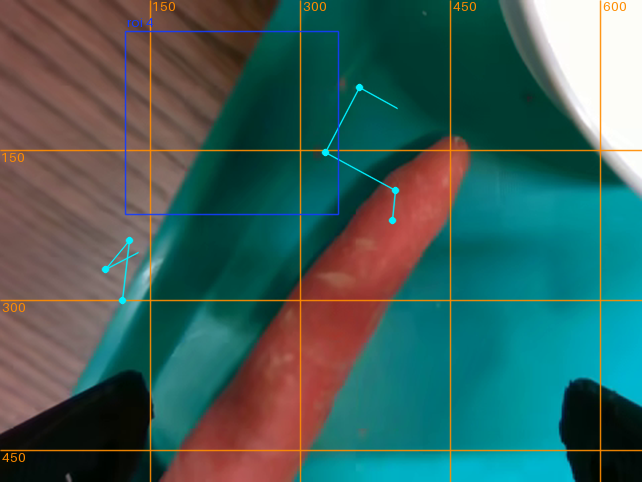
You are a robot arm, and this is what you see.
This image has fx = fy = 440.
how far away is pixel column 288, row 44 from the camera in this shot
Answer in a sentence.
It's roughly 0.094 meters from the lens.
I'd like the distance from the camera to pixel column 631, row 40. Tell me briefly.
0.083 meters from the camera.
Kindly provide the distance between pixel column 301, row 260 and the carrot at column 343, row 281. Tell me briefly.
0.021 meters or so.
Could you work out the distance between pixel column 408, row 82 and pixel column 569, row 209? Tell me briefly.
Roughly 0.049 meters.
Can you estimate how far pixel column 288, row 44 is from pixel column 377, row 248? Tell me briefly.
~0.047 meters
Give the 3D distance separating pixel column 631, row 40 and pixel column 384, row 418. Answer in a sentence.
The distance is about 0.112 meters.
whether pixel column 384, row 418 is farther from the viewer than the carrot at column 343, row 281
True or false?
true
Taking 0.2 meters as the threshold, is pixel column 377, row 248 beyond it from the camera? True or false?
false
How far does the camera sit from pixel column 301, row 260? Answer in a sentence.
The camera is 0.111 meters from pixel column 301, row 260.
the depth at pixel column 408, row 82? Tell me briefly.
0.094 meters, roughly.
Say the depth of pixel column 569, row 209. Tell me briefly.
About 0.100 meters.
